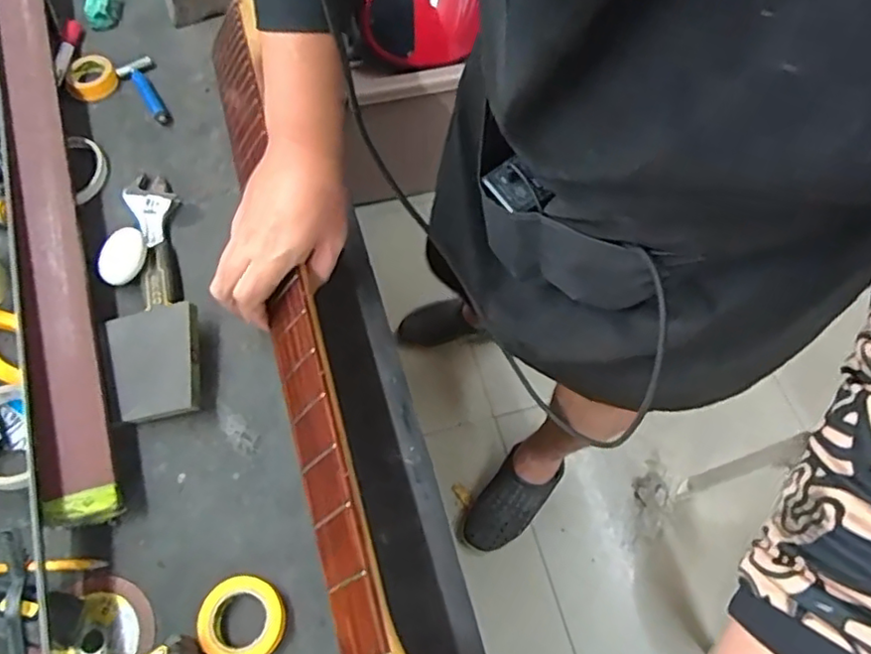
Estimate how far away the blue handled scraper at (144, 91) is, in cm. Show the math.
Opposite edges: (123, 65), (171, 123)
Actual size ≈ 8.6 cm
Apparent size = sqrt((171 - 123)^2 + (123 - 65)^2) = 75 px
Focal length ≈ 620 px
Depth = focal length * actual size / apparent size = 620 * 8.6 / 75 = 71.1 cm
